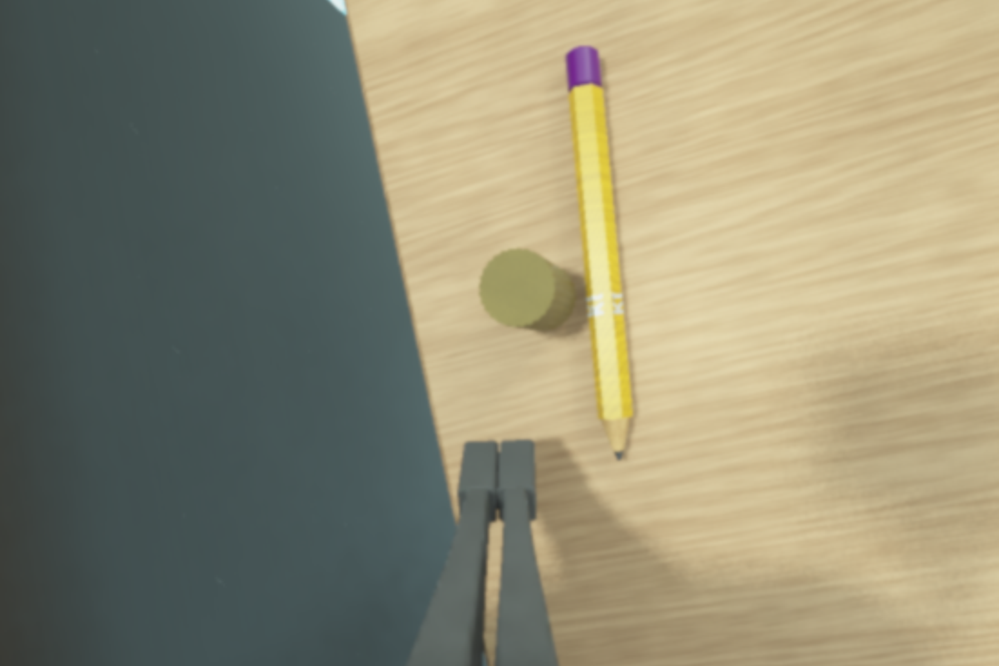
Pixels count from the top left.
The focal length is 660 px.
**Question:** Need to align with the pencil: what's my horizontal and vertical correction in centimeters?
**Answer:** 3 centimetres to the right, 5 centimetres up.

**Question:** Relative to the gripper, how far over to the left or right is the surface at x=144, y=352 in centimeters?
**Answer:** 12 centimetres to the left.

**Question:** Could you tell me how far to the left or right the surface at x=733, y=160 is from the fingers in centimeters?
**Answer:** 6 centimetres to the right.

**Question:** Is the surface at x=733, y=160 still farther away than 9 centimetres along the line the tool tip is pointing?
**Answer:** Nope.

